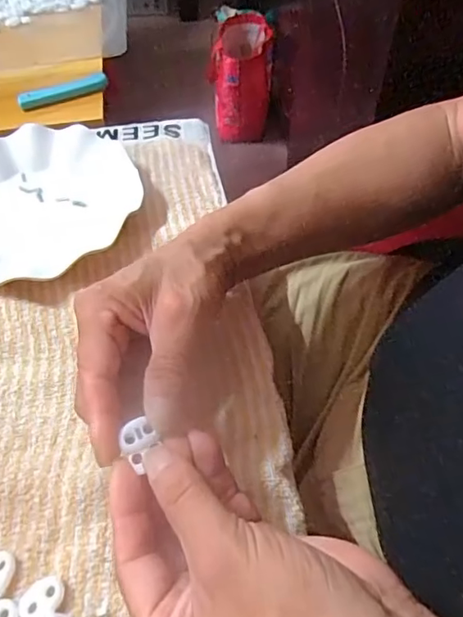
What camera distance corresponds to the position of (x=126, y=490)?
26.0 centimetres

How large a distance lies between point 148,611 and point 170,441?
0.069 meters

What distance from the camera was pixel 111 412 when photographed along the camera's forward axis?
0.270 metres

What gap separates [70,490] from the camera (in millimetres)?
304

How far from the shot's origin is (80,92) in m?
0.548

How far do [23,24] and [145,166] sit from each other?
0.363m

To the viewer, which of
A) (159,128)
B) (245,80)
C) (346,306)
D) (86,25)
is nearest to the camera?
(346,306)

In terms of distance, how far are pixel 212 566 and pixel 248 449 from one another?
0.108 meters

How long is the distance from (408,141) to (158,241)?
0.200 meters

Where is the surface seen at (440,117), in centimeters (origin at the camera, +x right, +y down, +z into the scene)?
(15.3, -14.3, 39.3)

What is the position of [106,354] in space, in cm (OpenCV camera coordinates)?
(-6.5, 2.3, 27.6)

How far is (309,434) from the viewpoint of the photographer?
42.3 cm

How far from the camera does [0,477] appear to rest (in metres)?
0.310

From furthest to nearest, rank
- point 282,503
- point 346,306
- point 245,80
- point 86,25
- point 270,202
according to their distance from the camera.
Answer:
point 245,80
point 86,25
point 346,306
point 270,202
point 282,503

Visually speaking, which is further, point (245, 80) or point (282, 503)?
point (245, 80)

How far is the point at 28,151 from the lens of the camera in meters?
0.464

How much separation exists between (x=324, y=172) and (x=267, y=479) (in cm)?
20.2

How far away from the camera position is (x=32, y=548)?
0.953 ft

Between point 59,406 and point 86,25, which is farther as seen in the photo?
point 86,25

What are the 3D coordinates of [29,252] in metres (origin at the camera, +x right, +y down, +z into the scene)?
(-0.159, -0.045, 0.401)

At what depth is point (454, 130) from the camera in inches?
15.10

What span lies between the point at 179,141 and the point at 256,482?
318mm

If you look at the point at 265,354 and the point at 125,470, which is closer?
the point at 125,470
